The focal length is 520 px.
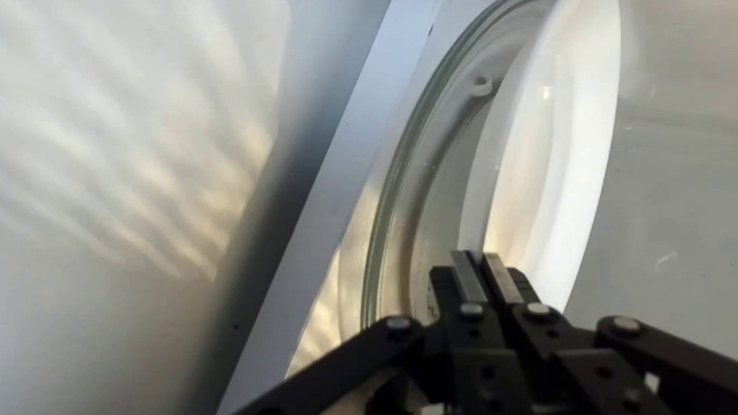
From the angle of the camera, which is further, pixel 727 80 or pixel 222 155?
pixel 727 80

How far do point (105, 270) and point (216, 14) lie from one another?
3.96 inches

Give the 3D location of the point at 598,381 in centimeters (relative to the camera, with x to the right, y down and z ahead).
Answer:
(4.2, 3.2, 9.2)

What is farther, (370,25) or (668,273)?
(668,273)

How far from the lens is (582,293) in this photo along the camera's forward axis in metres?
0.420

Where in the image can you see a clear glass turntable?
(405, 230)

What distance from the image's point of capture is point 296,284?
0.218 meters

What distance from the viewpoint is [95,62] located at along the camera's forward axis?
16.4 centimetres

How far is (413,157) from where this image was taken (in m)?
0.227

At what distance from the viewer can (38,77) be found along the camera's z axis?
6.05 inches

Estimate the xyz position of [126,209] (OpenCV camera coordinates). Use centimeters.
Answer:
(-8.6, 0.1, 18.4)

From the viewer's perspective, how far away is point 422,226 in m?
0.239

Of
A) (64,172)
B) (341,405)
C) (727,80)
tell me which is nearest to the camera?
(341,405)

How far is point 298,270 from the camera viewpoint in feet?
0.720

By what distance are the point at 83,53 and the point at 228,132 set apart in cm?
5.9

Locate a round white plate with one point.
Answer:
[576, 102]

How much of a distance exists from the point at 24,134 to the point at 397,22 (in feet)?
0.497

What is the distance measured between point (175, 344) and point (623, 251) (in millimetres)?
347

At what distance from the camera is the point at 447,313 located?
124mm
